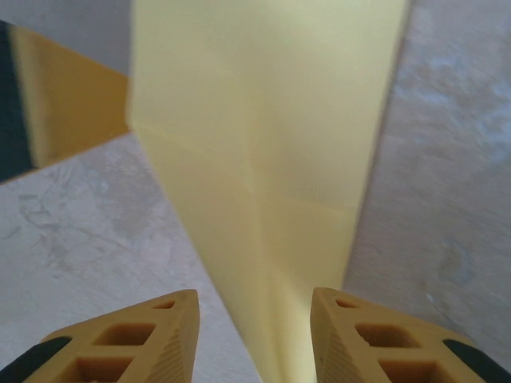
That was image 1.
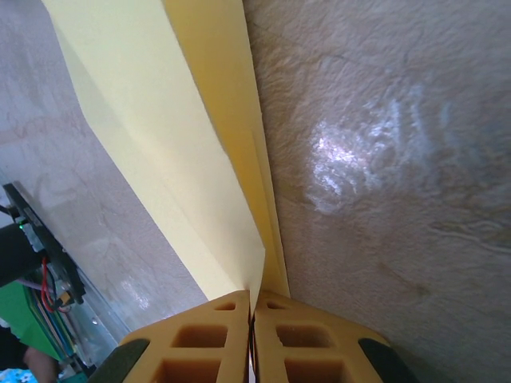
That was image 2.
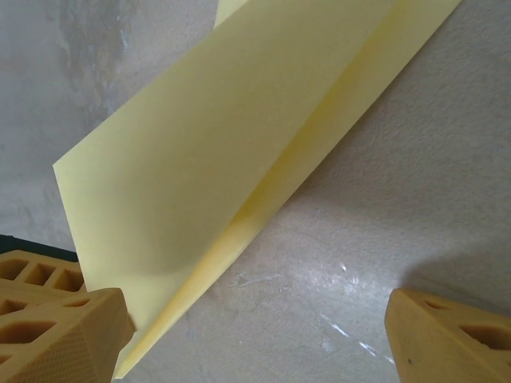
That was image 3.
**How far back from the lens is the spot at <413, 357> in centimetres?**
8.0 centimetres

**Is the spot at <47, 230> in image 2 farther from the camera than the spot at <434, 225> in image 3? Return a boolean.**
true

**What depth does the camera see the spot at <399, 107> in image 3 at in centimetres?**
8.4 centimetres

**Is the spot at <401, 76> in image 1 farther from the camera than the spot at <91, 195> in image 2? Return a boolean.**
false

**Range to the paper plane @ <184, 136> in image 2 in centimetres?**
8.3 centimetres

